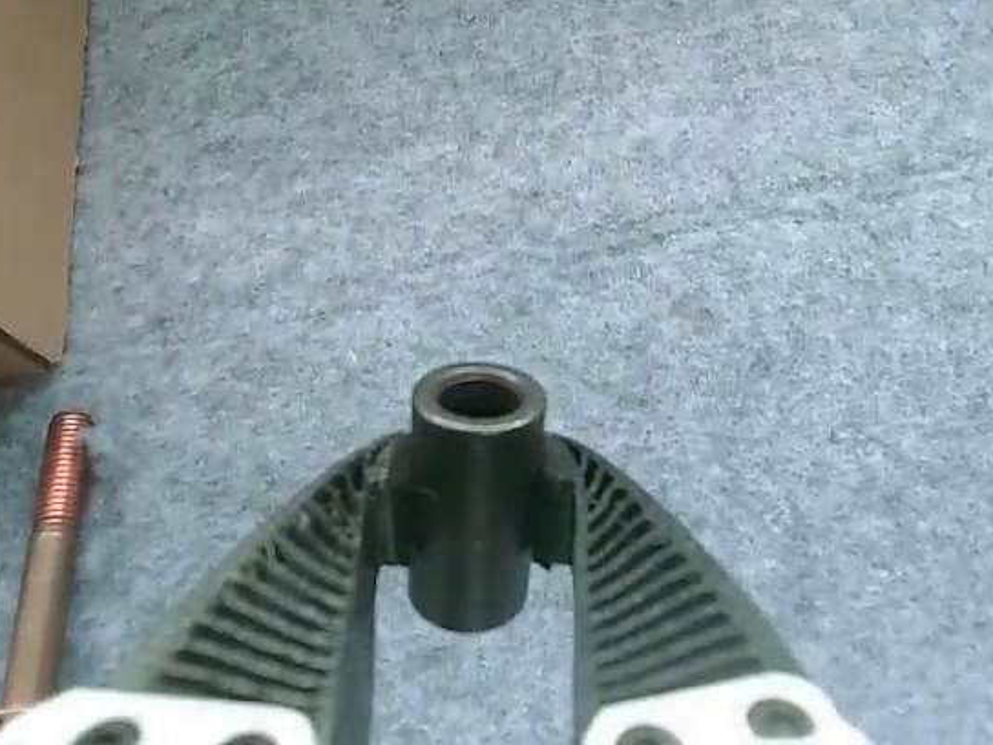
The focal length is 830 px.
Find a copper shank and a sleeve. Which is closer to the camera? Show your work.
Copper shank: pixel (48, 572), depth: about 17.9 cm
Sleeve: pixel (473, 559), depth: about 11.3 cm
Depths: 11.3 < 17.9
Closer to the camera: sleeve
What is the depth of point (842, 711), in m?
0.16
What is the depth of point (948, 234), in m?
0.21
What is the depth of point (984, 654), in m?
0.17
